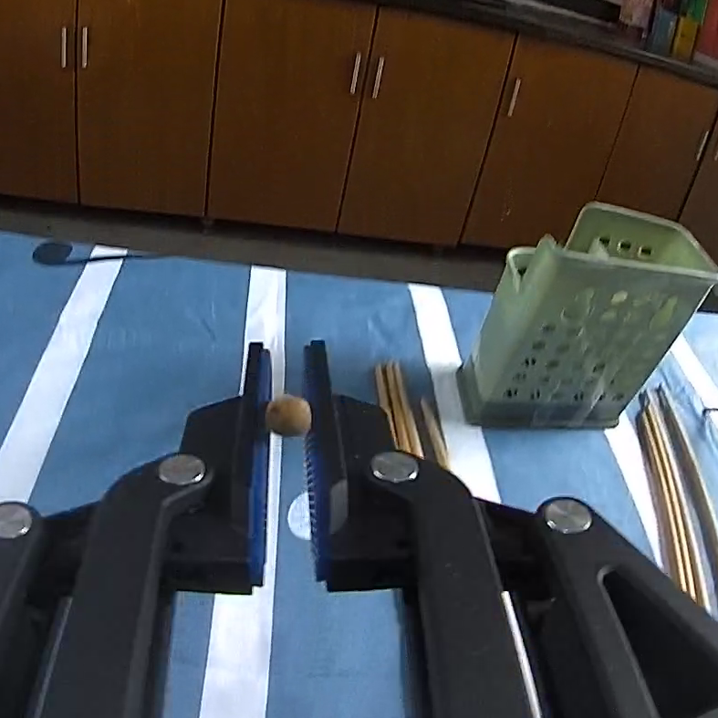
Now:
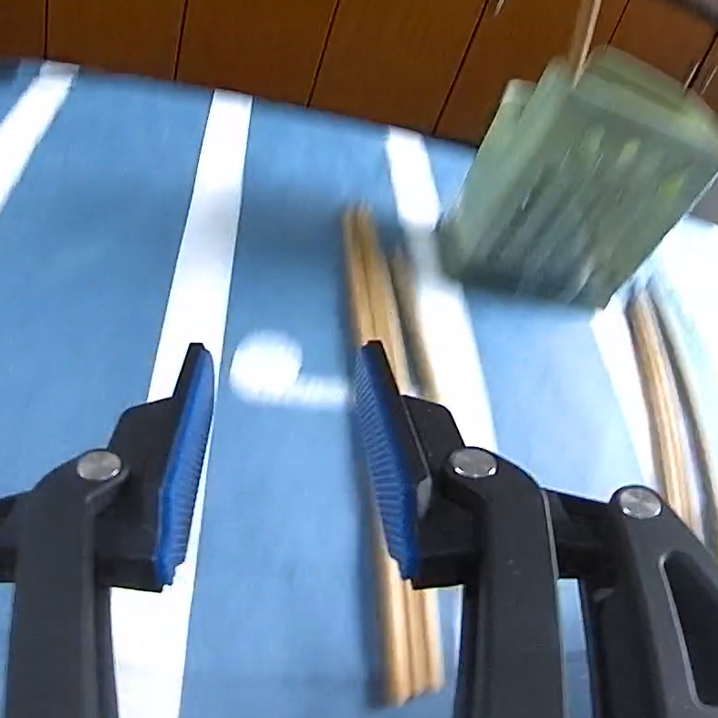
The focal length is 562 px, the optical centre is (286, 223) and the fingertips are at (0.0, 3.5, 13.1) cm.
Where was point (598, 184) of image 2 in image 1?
[597, 324]
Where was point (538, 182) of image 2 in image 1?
[541, 334]
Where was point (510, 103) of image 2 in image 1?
[514, 264]
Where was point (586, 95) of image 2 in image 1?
[577, 255]
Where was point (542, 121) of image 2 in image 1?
[540, 286]
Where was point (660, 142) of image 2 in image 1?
[647, 285]
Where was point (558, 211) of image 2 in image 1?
[564, 349]
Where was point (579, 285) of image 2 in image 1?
[590, 405]
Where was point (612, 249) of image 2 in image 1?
[617, 372]
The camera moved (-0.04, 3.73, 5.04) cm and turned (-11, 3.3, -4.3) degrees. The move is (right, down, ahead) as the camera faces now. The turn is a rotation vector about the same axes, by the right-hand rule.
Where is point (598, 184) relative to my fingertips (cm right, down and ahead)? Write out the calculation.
In image 1: (597, 324)
Lens distortion: large, but it mostly cancels out here
Without the rotation = (597, 324) rotated by (11, -3.3, 4.3) degrees = (547, 234)
Disparity in x = 547 - 598 = -51 px
Pixels from centre = 547 - 286 = 261 px
Depth = (focal length × move right - pixels from centre × move ahead) / disparity = (562 × (-0.04) - 261 × 5.04) / (-51) = (-22.48 - 1315.44) / (-51) = -1337.92 / (-51) = 26.2 cm
Right of the camera ≈ 16.4 cm
Down from the camera ≈ -2.0 cm
Offset = (right, down, depth) - fingertips = (16.4, -2.0, 26.2) - (0.0, 3.5, 13.1) = (16.4, -5.5, 13.1) cm
Between the fingers? no
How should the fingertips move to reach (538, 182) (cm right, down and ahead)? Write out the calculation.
In image 1: (541, 334)
Lens distortion: too large to triangulate
Depth ≈ 26.7 cm
Right of the camera ≈ 12.9 cm
Down from the camera ≈ -2.1 cm
Offset = (right, down, depth) - fingertips = (12.9, -2.1, 26.7) - (0.0, 3.5, 13.1) = (12.9, -5.6, 13.6) cm
Between the fingers? no
